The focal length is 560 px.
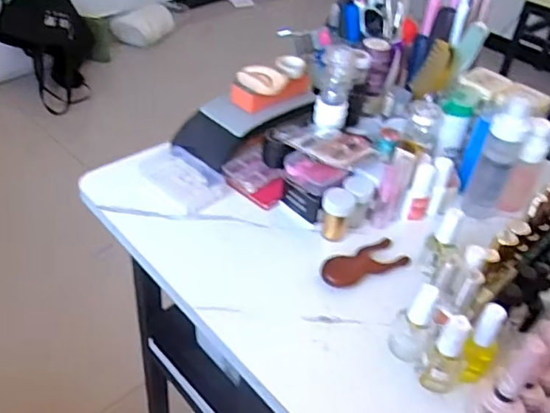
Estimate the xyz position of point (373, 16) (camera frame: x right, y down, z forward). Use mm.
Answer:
(119, -230, 686)

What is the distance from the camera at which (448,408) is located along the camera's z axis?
44.8cm

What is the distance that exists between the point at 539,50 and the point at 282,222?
2273mm

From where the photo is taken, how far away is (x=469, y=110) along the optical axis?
62.5 cm

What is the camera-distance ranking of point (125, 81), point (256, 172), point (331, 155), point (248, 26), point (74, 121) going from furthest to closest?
point (248, 26) > point (125, 81) > point (74, 121) > point (256, 172) > point (331, 155)

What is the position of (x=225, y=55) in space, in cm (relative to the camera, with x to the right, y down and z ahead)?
(-23.7, -71.5, 264.2)

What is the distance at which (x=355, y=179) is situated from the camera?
0.579 metres

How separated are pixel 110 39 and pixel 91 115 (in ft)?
1.331

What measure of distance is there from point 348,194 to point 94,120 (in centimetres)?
174.0

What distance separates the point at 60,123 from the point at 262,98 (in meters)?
1.565

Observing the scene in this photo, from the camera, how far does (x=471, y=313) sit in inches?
18.19

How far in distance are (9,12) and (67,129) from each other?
1.447 ft

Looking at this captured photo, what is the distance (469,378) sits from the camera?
0.453 meters

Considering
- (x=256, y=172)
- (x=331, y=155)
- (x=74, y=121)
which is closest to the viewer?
(x=331, y=155)

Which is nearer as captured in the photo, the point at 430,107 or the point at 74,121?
the point at 430,107

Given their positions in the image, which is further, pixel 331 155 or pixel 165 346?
pixel 165 346

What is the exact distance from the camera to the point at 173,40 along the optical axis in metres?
2.517

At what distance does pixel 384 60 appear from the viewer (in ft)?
2.111

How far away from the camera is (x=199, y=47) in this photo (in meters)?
2.581

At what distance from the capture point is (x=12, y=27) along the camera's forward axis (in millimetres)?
1944

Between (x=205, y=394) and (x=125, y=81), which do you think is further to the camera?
(x=125, y=81)

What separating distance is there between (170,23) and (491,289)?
2.312 m

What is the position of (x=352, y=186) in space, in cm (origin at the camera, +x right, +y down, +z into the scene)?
(7.8, -2.0, 57.3)
